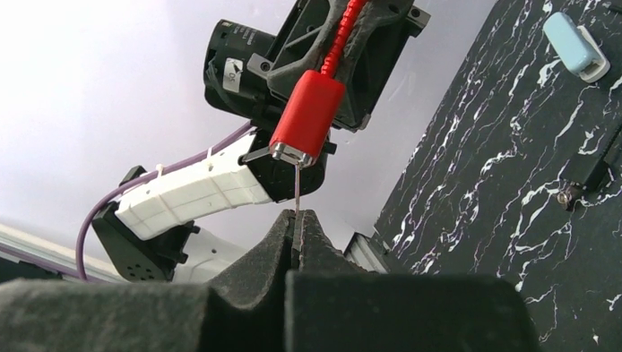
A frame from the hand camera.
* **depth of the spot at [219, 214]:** 82.0cm
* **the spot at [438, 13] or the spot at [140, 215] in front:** the spot at [140, 215]
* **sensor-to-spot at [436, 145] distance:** 72.6cm
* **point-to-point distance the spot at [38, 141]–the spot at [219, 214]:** 36.7cm
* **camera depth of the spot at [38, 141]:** 73.9cm
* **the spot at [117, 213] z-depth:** 41.8cm
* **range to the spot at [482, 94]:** 65.6cm
